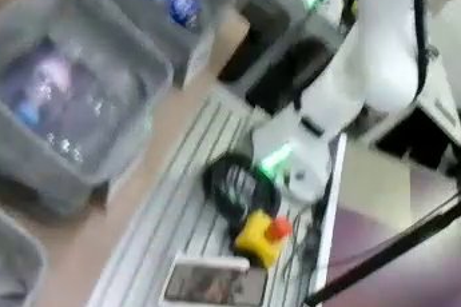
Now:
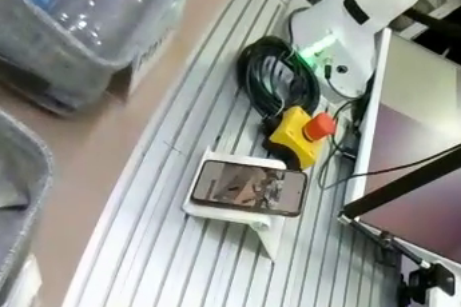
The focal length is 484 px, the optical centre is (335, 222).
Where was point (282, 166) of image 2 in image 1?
[246, 264]
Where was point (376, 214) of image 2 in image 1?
[337, 301]
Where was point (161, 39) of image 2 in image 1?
[131, 157]
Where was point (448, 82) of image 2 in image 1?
[402, 181]
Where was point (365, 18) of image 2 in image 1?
[316, 129]
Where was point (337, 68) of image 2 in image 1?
[295, 176]
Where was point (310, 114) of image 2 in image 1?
[272, 217]
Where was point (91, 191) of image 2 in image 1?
[76, 286]
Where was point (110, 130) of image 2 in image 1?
[91, 235]
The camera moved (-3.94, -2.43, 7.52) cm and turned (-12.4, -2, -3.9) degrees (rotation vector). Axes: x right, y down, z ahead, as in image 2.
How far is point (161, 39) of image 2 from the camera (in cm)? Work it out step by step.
Match in image 1: (131, 157)
Lens distortion: too large to triangulate
Depth ≈ 44.7 cm
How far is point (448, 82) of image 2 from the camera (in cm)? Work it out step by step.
Match in image 1: (402, 181)
Lens distortion: too large to triangulate
Depth ≈ 113.4 cm
